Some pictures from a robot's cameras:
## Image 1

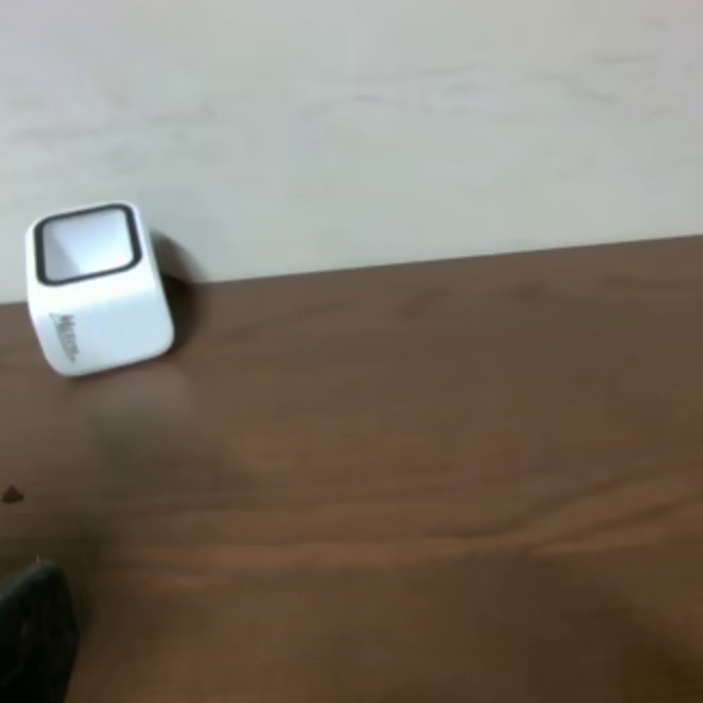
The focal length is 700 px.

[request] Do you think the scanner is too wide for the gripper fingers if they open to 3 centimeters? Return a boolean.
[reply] true
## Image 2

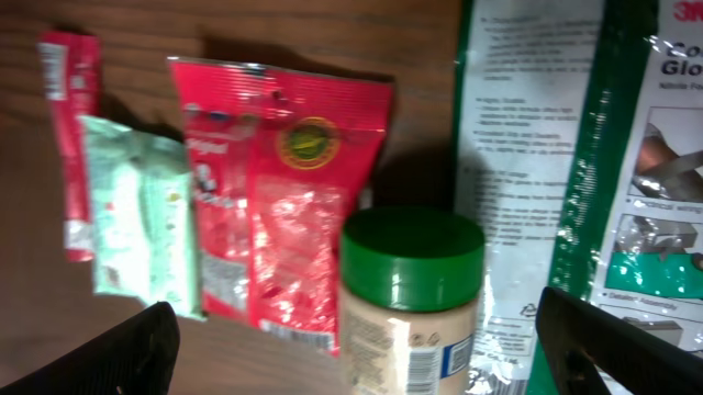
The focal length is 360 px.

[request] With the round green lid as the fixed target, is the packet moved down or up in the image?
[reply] down
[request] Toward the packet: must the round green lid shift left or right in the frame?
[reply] left
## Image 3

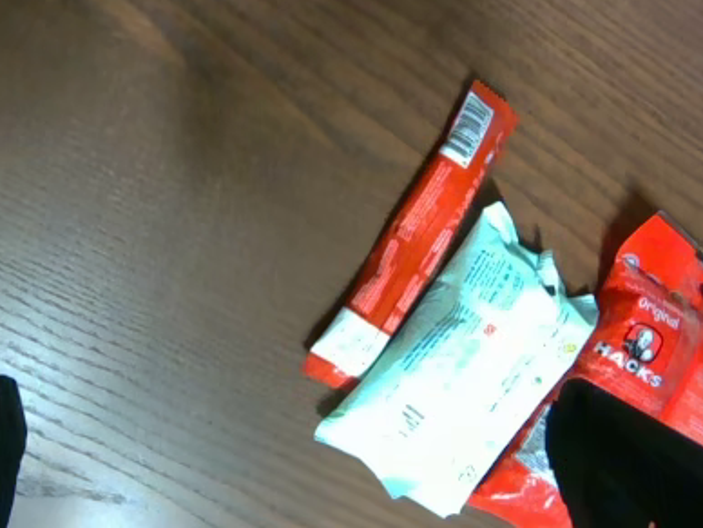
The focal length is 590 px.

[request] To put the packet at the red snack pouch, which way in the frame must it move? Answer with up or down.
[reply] up
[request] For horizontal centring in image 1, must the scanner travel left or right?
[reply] right
